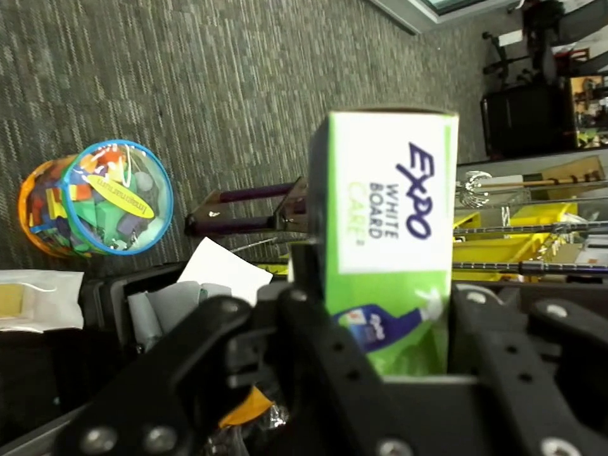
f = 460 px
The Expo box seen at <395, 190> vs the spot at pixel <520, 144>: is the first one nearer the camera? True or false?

true

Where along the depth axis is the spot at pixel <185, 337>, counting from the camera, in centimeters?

10 cm

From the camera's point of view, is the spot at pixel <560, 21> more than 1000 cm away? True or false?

false

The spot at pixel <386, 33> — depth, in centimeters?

327 cm

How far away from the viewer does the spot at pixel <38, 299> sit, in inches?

39 in

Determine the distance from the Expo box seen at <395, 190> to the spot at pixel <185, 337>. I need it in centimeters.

7 cm

